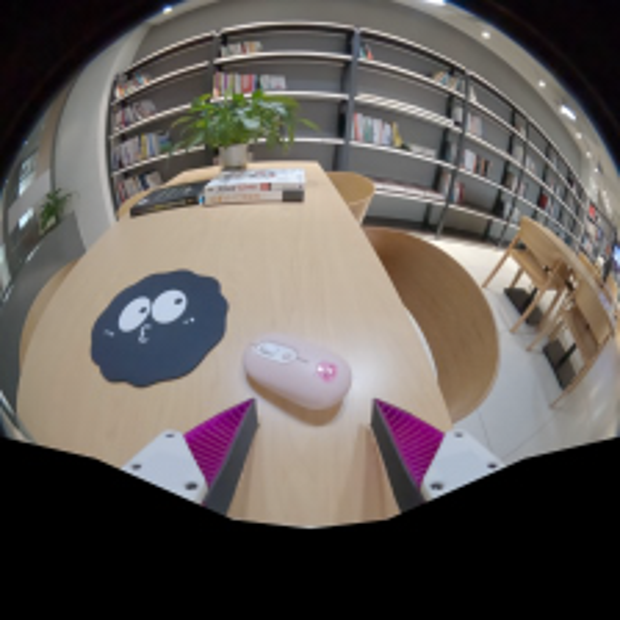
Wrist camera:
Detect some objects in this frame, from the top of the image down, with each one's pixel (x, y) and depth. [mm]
green potted plant: [231, 123], 525 mm
book: [269, 178], 568 mm
wooden chair: [358, 192], 922 mm
book: [186, 195], 558 mm
book: [264, 195], 557 mm
wooden chair: [444, 300], 449 mm
black mouse pad: [159, 327], 256 mm
pink computer mouse: [308, 375], 193 mm

